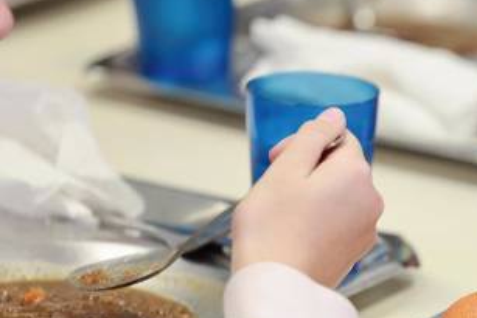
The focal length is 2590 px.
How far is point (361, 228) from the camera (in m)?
1.04
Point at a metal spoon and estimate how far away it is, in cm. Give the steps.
Pixel: (163, 256)
Opposite edges: (80, 287), (347, 132)
Apparent size = sqrt((347 - 80)**2 + (287 - 132)**2) = 309 px
Physical size ~ 13.4 cm
Distance from the camera = focal length * physical size / apparent size = 2590 * 13.4 / 309 = 112.3 cm
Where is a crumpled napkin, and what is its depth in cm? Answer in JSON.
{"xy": [398, 75], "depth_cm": 136.2}
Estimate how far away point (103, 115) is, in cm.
138.7
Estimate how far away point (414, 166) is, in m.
1.32
